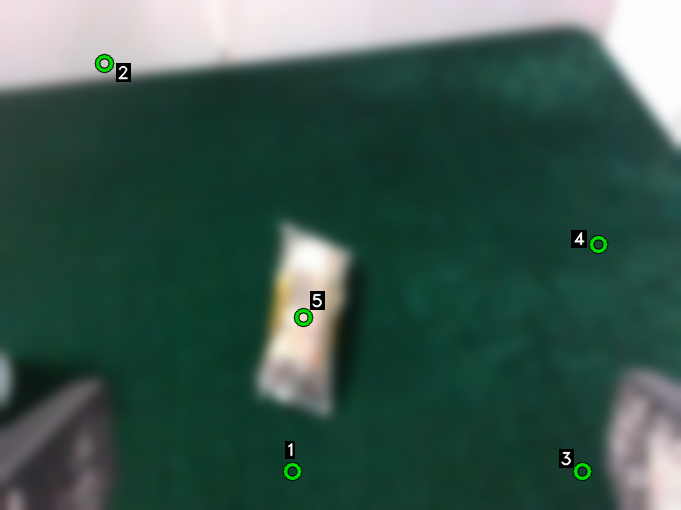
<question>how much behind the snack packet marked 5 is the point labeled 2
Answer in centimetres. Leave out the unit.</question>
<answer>23.8</answer>
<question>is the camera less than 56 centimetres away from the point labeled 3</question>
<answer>yes</answer>
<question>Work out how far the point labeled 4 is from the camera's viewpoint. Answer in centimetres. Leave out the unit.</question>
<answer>49.2</answer>
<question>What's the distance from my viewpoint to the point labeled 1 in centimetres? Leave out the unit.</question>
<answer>38.4</answer>
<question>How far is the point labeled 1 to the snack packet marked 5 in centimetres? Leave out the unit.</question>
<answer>9.3</answer>
